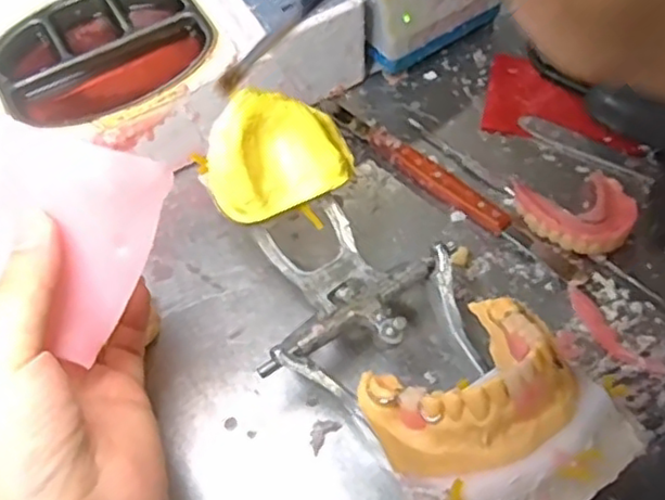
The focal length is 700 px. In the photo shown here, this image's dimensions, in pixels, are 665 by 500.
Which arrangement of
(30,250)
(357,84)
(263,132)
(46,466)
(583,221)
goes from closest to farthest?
(46,466) < (30,250) < (263,132) < (583,221) < (357,84)

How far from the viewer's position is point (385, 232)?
354 mm

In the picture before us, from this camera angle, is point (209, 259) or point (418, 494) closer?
point (418, 494)

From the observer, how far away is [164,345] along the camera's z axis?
0.328 meters

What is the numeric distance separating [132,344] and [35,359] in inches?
2.98

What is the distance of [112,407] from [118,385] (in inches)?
0.61

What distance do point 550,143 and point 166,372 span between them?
231 mm

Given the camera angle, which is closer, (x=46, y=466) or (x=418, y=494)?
(x=46, y=466)

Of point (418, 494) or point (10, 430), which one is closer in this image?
point (10, 430)

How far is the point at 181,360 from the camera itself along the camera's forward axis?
0.323 m

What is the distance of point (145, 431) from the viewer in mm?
240

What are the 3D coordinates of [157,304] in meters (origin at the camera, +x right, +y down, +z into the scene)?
(-0.085, 0.026, 0.340)

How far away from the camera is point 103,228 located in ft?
0.784

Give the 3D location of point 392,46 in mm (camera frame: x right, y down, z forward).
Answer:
(33, -113, 391)

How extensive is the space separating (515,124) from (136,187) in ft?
0.748

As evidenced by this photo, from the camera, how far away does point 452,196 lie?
35.8 centimetres

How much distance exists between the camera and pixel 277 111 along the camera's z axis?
0.974 feet

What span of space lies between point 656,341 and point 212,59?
0.248m

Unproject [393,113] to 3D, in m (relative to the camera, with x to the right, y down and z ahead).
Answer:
(0.034, -0.077, 0.397)

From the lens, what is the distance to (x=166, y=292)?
34.3 centimetres

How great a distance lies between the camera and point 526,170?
1.215 ft

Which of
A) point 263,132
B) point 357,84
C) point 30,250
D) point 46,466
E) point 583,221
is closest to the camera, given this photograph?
point 46,466

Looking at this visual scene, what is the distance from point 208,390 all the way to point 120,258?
9.6 centimetres
